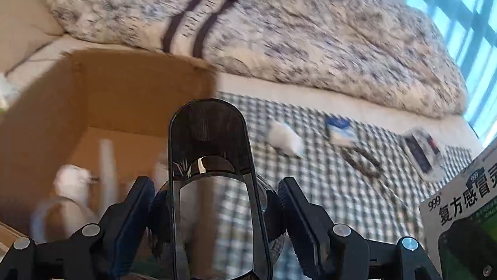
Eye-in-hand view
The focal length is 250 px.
1. How long is the small white packet, measured along its longest visible side, in m? Reply in plain English.
Looks like 0.065 meters.
2. the patterned quilt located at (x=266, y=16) vs the cardboard box, which is further away
Reply in plain English.
The patterned quilt.
3. Determine the physical width of the small white packet. (Unit: m) Reply in plain English.
That'd be about 0.040 meters.
4. The patterned quilt is how far from the checked cloth located at (x=305, y=164), in m? Reply in plain English.
Best guess: 0.544 meters.
